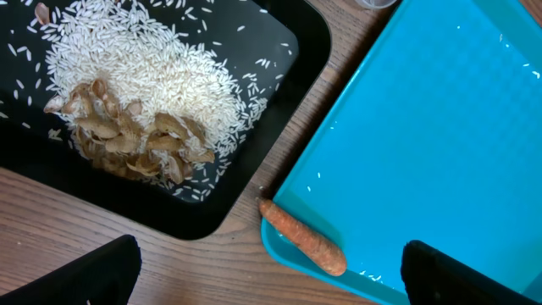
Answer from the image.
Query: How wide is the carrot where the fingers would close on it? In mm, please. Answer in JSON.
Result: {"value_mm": 19}
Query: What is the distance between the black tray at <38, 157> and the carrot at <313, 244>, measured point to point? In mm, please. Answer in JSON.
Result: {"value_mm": 224}
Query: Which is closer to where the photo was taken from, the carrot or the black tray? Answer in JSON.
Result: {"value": "black tray"}
